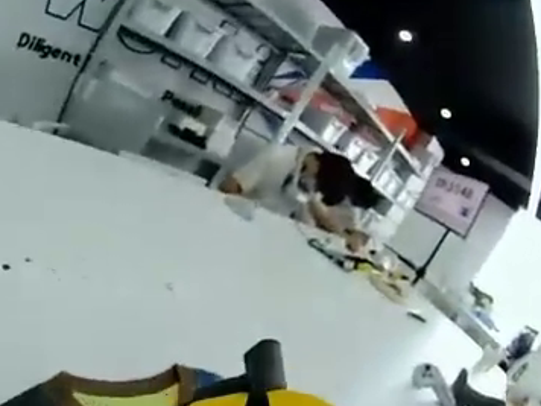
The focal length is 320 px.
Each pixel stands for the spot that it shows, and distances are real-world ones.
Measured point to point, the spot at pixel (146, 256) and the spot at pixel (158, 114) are 5.1 ft apart.
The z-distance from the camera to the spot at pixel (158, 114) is 5.9 ft.
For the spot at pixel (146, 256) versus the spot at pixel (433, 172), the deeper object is the spot at pixel (433, 172).
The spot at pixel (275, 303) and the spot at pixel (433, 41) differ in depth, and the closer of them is the spot at pixel (275, 303).
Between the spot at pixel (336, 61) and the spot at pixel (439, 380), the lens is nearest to the spot at pixel (439, 380).
